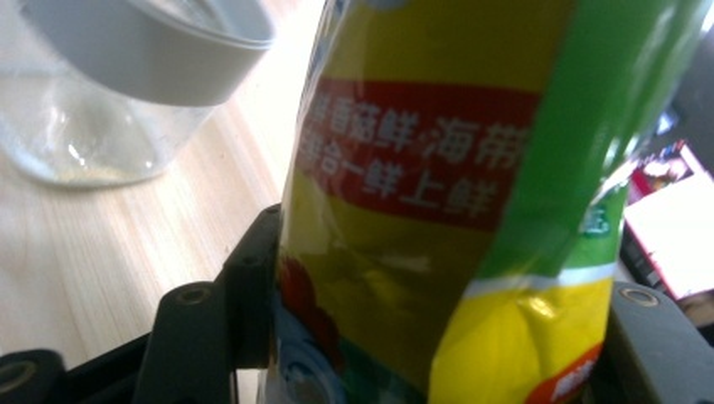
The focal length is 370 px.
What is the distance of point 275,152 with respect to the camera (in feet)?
0.95

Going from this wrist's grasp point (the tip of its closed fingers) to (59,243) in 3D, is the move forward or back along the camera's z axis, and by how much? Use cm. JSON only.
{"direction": "forward", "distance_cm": 3.9}

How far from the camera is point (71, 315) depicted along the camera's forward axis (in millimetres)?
142

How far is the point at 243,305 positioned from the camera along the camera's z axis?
0.08 metres

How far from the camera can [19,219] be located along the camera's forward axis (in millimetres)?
145

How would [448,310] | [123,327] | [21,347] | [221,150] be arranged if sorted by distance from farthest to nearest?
[221,150] → [123,327] → [21,347] → [448,310]

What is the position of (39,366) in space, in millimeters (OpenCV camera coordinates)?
(-53, 28, 61)

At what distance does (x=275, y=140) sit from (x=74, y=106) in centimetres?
13.6

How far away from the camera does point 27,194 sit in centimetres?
15.1

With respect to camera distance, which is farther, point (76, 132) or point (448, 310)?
point (76, 132)

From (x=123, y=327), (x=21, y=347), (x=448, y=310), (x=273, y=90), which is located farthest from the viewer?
(x=273, y=90)

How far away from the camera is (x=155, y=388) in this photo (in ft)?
0.18

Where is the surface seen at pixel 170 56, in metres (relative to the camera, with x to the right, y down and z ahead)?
(-0.065, -0.051, 0.127)

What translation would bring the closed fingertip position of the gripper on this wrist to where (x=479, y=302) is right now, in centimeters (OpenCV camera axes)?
(0.9, 0.8, -5.8)

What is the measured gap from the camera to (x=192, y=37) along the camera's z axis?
0.407ft

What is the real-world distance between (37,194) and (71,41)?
71 millimetres

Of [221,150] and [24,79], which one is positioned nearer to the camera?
[24,79]

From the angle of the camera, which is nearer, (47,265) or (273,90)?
(47,265)

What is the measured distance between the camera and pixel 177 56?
5.04 inches

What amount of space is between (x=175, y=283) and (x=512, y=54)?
0.595 ft

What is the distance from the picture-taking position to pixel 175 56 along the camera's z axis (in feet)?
0.42

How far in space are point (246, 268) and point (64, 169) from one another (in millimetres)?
141

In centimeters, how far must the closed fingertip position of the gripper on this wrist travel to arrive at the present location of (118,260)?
12.9

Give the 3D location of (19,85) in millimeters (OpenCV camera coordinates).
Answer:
(-157, -54, 170)

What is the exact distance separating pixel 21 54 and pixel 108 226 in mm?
96

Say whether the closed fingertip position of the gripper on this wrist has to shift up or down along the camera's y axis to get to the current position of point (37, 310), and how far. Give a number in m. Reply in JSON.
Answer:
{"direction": "down", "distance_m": 0.034}
